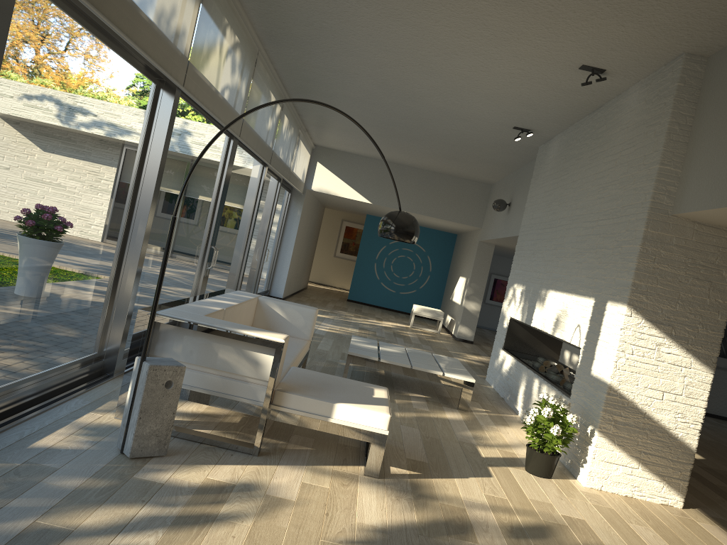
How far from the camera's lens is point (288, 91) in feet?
26.4

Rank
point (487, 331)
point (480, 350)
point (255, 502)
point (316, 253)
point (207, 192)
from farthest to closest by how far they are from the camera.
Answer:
1. point (316, 253)
2. point (487, 331)
3. point (480, 350)
4. point (207, 192)
5. point (255, 502)

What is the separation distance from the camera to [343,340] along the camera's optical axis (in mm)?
8651

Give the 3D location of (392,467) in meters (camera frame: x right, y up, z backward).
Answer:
(0.18, -1.24, -3.84)

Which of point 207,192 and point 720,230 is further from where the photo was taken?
point 207,192

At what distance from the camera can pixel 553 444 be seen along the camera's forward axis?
432cm

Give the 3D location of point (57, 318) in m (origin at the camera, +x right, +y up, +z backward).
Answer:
(-1.79, -0.32, -3.69)

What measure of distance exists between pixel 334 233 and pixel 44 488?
16849mm

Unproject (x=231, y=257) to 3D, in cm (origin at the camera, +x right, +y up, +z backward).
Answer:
(-157, 9, -749)

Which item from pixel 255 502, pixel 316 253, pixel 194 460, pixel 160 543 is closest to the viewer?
pixel 160 543

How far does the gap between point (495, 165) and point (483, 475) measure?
22.0 ft

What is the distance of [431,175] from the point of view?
12007 millimetres

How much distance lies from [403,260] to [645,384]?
11.2 metres

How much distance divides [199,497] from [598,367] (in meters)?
2.98

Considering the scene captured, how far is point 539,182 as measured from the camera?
760 cm

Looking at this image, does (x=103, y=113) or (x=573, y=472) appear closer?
(x=103, y=113)

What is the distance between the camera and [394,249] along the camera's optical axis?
15469mm

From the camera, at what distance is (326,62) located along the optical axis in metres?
6.40

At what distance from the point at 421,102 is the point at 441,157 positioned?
3.27m

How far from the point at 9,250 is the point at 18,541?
144 centimetres

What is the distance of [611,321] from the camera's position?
14.7 ft

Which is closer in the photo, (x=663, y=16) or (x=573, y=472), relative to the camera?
(x=663, y=16)

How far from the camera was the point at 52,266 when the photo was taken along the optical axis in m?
3.49
